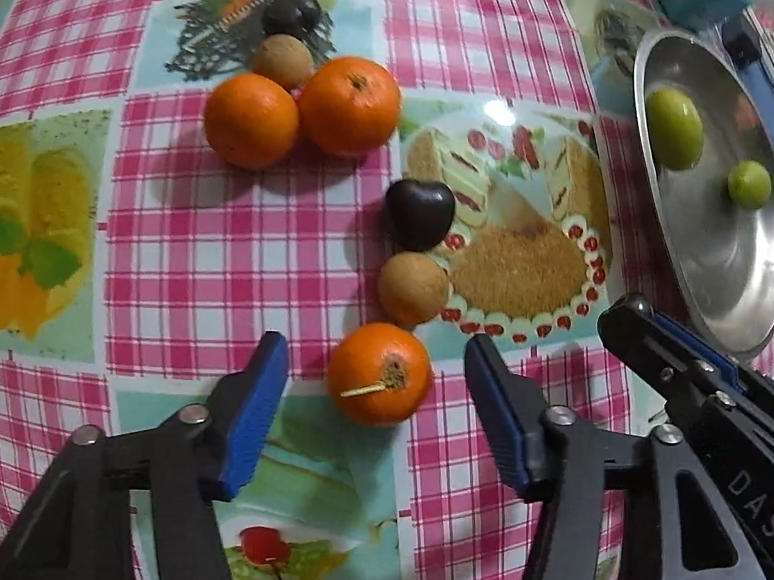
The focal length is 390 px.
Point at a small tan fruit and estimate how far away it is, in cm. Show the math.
Location: (413, 287)
Edges: (384, 263), (438, 313)
Apparent span = sqrt((438 - 384)^2 + (313 - 263)^2) = 74 px
True span: about 2.6 cm
Depth = focal length * true span / apparent span = 390 * 2.6 / 74 = 13.7 cm
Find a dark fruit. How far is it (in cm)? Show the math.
Location: (416, 207)
Edges: (420, 181), (420, 251)
Apparent span = 251 - 181 = 70 px
True span: about 2.6 cm
Depth = focal length * true span / apparent span = 390 * 2.6 / 70 = 14.5 cm
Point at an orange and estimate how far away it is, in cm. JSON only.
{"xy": [252, 119], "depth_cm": 12.2}
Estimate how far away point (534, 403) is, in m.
0.077
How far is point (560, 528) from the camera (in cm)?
4.3
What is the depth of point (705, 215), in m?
0.197
